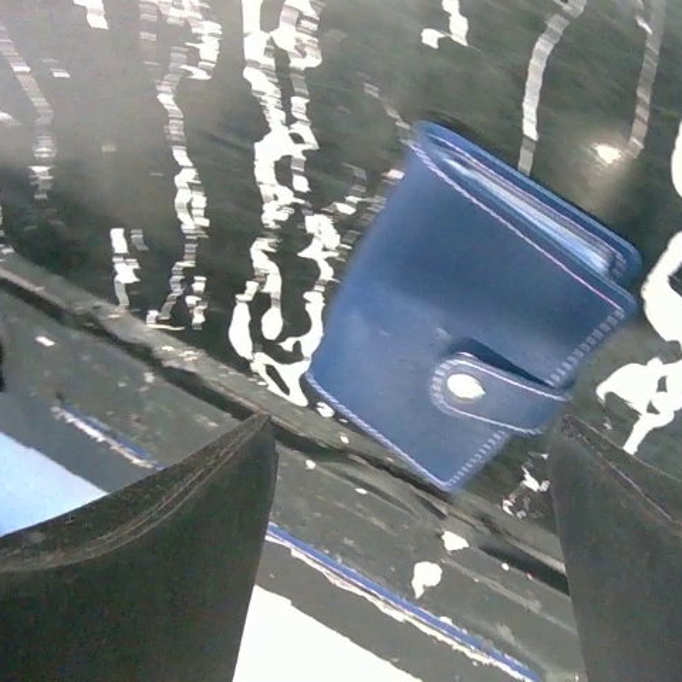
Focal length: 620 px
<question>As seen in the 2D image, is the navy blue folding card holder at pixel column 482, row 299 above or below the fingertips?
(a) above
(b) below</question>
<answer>a</answer>
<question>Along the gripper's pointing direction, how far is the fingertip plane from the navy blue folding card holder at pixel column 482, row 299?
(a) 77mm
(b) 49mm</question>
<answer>b</answer>
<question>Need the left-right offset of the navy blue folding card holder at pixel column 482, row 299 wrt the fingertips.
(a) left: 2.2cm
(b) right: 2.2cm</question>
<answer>b</answer>
